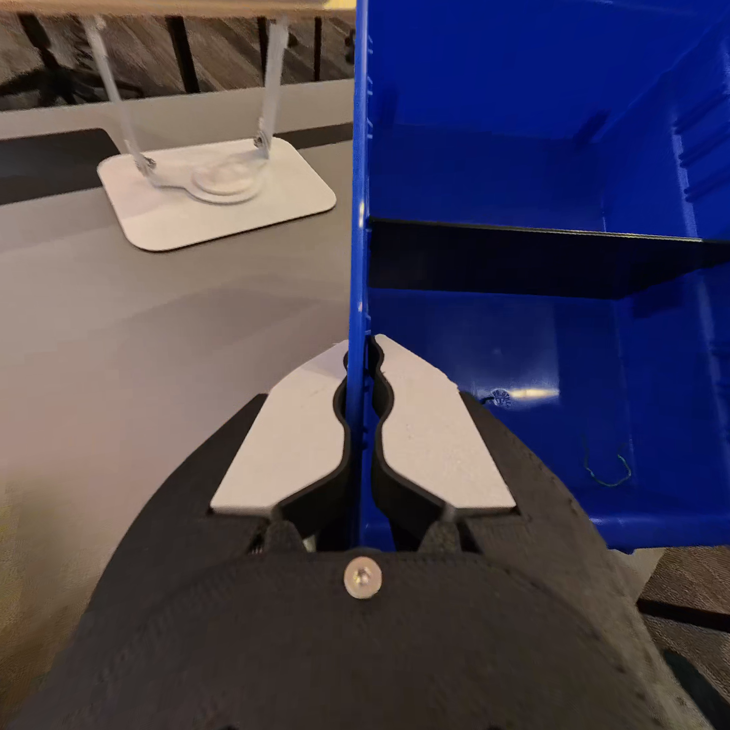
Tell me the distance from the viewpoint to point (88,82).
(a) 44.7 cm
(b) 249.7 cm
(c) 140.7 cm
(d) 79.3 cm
c

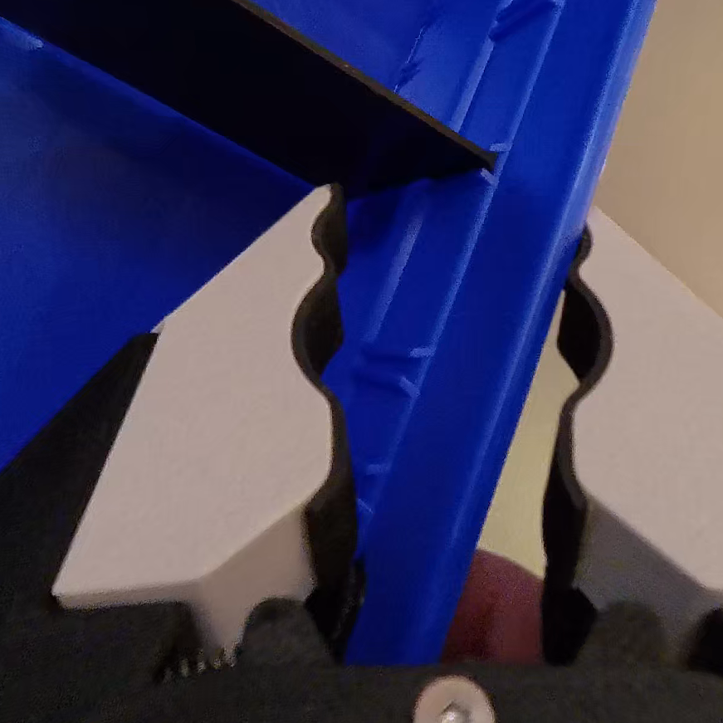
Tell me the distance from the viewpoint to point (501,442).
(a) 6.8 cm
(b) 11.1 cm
b

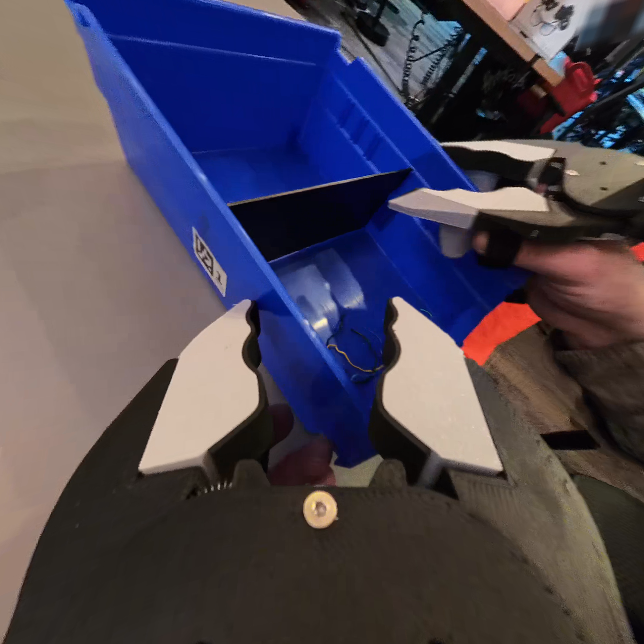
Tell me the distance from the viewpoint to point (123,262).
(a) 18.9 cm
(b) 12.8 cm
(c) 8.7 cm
a

